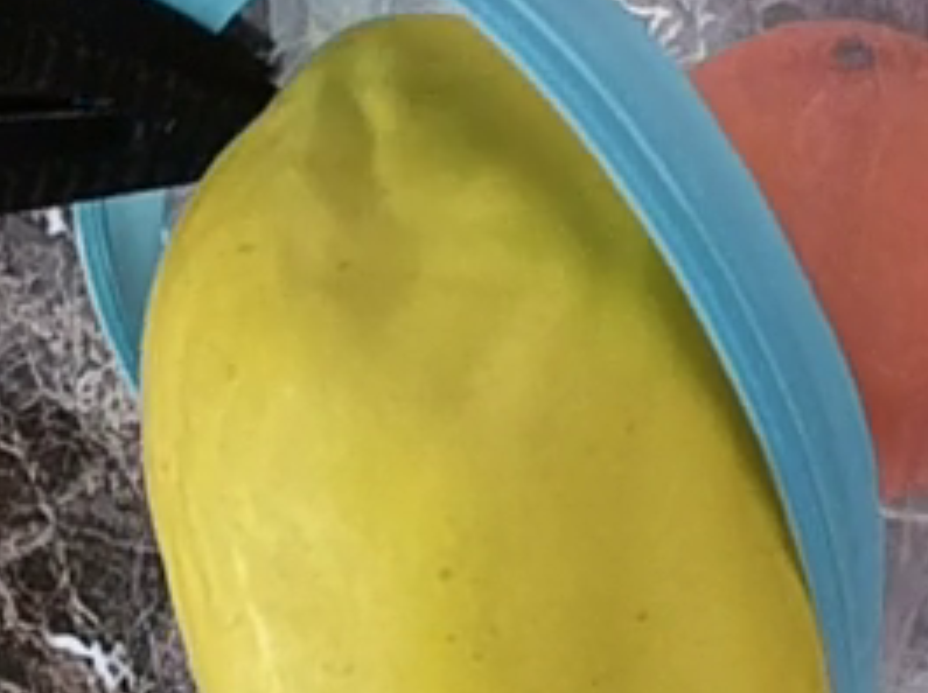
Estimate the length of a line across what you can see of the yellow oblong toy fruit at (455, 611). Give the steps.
Physical size ≈ 4.6 cm
Endpoints: (202, 684), (780, 518)
Apparent size = √((780 - 202)² + (684 - 518)²) = 601 px
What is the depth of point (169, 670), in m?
0.28
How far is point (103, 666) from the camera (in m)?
0.29
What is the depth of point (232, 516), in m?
0.09
